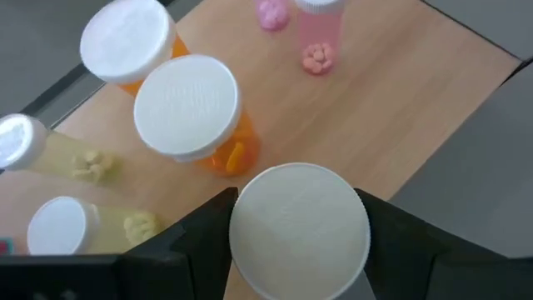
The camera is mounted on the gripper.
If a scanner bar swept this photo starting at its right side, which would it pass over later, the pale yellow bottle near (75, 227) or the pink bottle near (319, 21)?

the pale yellow bottle

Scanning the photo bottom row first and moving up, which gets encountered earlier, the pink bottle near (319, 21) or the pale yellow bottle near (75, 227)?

the pale yellow bottle

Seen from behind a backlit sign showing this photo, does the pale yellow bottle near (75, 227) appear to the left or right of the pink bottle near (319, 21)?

right

